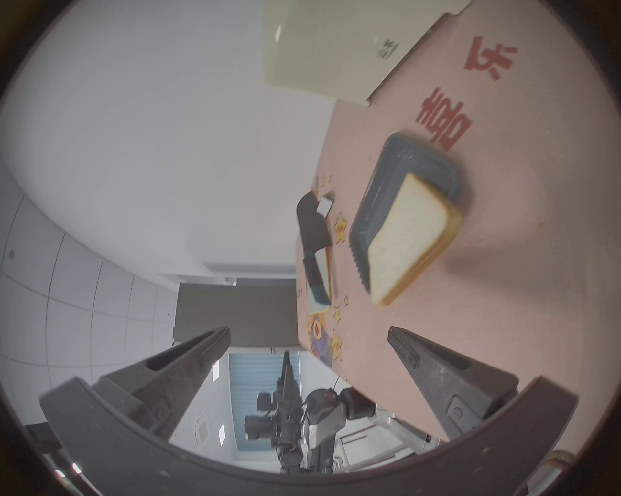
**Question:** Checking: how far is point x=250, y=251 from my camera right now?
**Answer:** Depth: 115.6 centimetres.

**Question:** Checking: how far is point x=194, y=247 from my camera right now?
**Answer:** Depth: 105.4 centimetres.

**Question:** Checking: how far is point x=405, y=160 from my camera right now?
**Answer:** Depth: 13.9 centimetres.

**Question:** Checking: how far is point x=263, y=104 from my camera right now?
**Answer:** Depth: 34.0 centimetres.

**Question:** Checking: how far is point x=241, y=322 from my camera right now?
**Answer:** Depth: 112.5 centimetres.

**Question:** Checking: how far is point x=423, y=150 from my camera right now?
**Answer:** Depth: 11.1 centimetres.

